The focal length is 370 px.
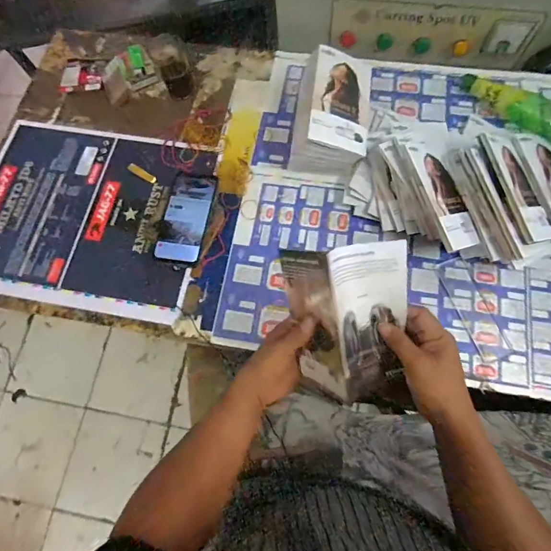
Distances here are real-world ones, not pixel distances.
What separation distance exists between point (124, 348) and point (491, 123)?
126.7 cm

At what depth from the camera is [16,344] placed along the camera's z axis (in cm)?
132.9

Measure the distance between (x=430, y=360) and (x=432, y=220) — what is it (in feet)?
0.772

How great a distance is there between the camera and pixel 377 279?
1.348 feet

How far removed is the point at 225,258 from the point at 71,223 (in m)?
0.284

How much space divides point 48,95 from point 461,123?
0.801 meters

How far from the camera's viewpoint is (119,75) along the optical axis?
2.356 ft

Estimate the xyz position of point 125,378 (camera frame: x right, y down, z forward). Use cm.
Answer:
(-52.9, 36.0, 131.4)

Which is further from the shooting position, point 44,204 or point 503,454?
point 44,204

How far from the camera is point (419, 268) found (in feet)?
1.939

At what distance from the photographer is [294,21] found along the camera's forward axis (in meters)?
0.719

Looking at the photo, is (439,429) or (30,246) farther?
(30,246)

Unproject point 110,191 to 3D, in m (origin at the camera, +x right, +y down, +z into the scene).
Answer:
(-0.297, -0.153, 0.660)

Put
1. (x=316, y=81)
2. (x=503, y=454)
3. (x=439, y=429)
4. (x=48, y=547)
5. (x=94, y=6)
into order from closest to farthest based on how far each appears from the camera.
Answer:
(x=439, y=429) → (x=503, y=454) → (x=316, y=81) → (x=94, y=6) → (x=48, y=547)

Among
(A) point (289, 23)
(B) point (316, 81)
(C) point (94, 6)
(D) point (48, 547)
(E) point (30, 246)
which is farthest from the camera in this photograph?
(D) point (48, 547)

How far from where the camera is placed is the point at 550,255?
57.9cm

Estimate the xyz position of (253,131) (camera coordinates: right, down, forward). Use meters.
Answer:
(-0.042, -0.275, 0.685)

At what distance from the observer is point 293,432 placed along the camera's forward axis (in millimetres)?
536

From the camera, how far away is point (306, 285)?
1.376 ft

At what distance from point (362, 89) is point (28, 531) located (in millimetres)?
1532

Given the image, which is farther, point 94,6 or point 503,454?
point 94,6

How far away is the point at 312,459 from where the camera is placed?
50.9 centimetres

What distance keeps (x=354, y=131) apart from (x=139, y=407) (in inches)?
46.04
